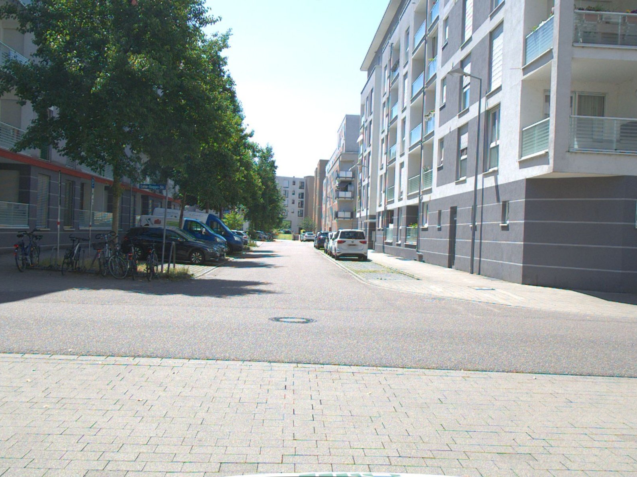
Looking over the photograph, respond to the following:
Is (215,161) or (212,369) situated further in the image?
(215,161)

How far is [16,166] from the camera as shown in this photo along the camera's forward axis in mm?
26888

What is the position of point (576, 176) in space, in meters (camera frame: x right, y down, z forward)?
(7.51, -1.72, 18.75)

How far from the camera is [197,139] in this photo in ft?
68.4

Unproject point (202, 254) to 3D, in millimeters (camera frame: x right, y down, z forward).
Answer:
(-5108, 664, 28153)

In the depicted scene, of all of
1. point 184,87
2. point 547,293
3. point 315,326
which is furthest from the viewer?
point 184,87

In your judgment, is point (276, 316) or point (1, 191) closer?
point (276, 316)

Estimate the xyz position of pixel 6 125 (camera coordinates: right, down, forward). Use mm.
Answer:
(-11866, -4117, 24339)

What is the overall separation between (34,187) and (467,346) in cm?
2363

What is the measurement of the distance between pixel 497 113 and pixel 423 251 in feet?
41.0

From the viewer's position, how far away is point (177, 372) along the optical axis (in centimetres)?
655

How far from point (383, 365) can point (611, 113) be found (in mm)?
16573

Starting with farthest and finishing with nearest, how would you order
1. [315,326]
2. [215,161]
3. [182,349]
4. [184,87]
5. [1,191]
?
[215,161]
[1,191]
[184,87]
[315,326]
[182,349]

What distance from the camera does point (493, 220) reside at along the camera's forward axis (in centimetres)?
2289

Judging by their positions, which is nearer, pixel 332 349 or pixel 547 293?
pixel 332 349

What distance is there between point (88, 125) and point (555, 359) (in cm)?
1636

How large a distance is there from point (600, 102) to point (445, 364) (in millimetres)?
16710

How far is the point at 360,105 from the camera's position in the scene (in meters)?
69.1

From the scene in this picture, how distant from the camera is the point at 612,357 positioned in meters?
8.40

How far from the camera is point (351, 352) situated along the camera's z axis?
7.91m

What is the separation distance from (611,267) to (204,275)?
13.0 meters

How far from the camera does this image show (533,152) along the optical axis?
63.6 ft

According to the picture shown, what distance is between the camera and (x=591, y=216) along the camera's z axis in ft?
60.5
